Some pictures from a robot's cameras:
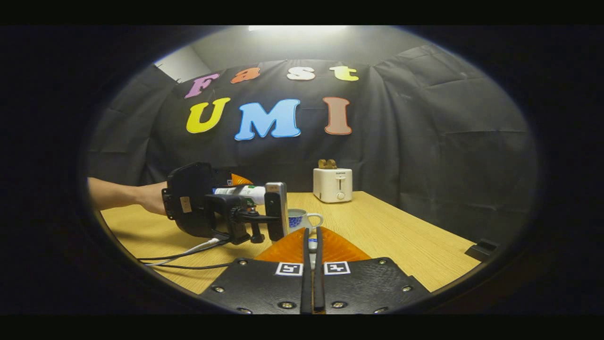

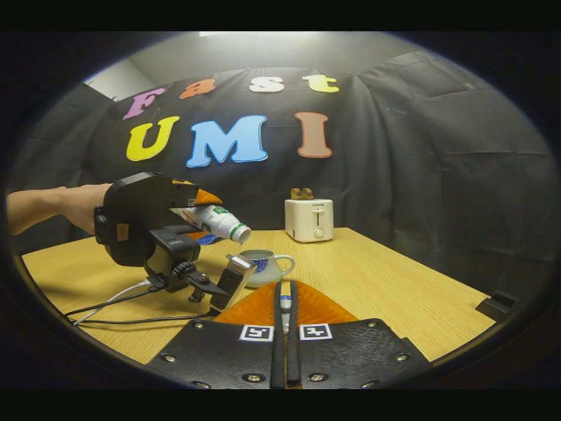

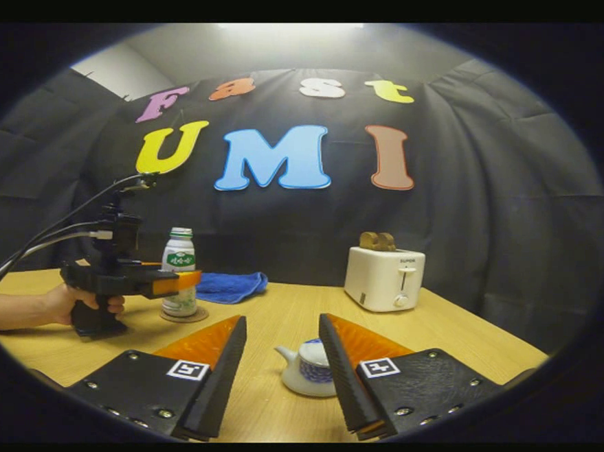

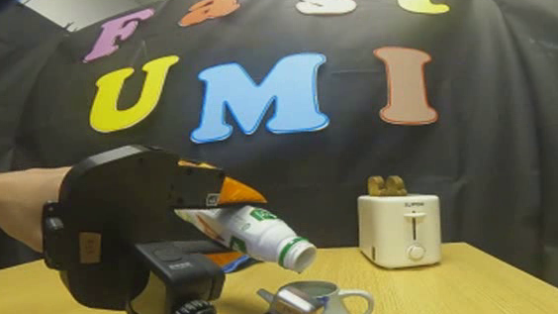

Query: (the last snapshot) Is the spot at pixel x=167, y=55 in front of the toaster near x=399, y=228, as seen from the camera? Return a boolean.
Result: False
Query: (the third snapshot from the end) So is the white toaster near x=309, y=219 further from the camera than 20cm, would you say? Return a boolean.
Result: True
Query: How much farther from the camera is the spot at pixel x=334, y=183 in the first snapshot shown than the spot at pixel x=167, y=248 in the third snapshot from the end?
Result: 39.9cm
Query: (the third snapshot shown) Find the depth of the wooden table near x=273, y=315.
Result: 37.3cm
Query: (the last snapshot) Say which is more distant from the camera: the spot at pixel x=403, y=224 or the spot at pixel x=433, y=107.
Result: The spot at pixel x=433, y=107
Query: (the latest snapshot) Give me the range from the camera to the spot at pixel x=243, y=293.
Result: 42.1cm
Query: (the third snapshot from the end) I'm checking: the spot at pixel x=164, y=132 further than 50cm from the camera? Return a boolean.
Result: True
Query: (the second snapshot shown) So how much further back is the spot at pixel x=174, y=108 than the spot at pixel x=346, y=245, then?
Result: 14.1cm
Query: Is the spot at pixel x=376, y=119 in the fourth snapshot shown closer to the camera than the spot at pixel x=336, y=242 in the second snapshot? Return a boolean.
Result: False
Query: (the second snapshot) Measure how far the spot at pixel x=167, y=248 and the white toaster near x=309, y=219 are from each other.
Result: 44.8cm
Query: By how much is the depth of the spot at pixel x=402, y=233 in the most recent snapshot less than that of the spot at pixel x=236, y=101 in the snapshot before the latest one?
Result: 17.9cm
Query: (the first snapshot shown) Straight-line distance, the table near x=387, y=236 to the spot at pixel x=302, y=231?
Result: 24.8cm
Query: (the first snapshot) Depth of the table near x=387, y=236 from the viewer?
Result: 25.7cm
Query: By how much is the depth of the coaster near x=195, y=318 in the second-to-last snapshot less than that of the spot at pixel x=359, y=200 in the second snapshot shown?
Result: 45.5cm
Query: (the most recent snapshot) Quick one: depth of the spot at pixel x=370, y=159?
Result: 72.1cm
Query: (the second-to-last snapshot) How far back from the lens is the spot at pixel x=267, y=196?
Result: 62.7cm
